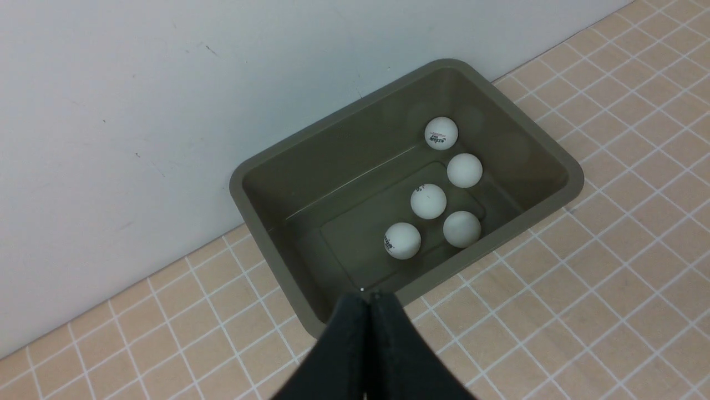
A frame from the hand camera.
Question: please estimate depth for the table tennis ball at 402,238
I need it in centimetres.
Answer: 53.1 centimetres or so.

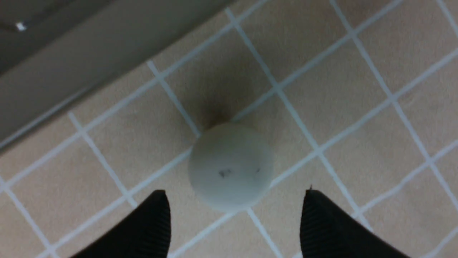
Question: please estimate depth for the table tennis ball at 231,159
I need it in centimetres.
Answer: 13.1 centimetres or so.

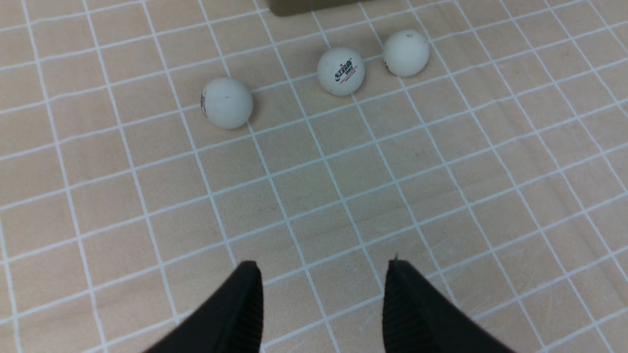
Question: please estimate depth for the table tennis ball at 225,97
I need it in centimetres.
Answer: 33.2 centimetres or so.

